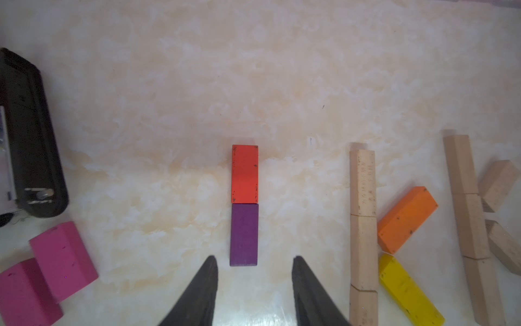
Is it accurate to tell a viewer of this photo that the purple block seen at (245, 212) sits on the left side of the magenta block seen at (64, 260)?
no
After rotating the picture half a turn, is the magenta block seen at (64, 260) on the right or left of the purple block seen at (245, 212)?
right
